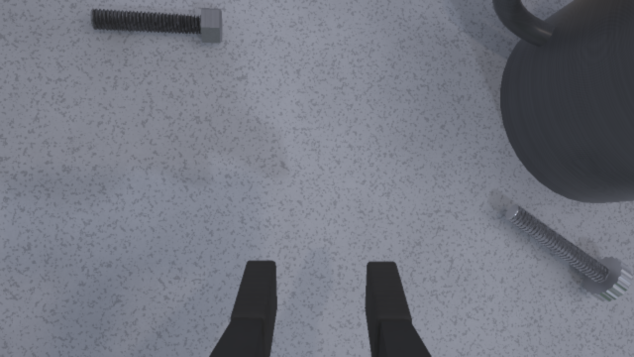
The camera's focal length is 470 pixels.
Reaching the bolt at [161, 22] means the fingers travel 62 mm left, 65 mm up and 81 mm forward.
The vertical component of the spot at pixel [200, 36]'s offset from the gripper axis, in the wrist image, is 59 mm up.
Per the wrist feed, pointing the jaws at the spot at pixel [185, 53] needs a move up.
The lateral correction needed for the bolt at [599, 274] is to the right.
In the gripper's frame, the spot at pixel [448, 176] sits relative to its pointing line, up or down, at 1 mm up.
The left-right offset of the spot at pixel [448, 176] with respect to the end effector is 55 mm right.
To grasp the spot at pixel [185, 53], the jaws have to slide left.
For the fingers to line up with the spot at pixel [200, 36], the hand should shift 50 mm left.
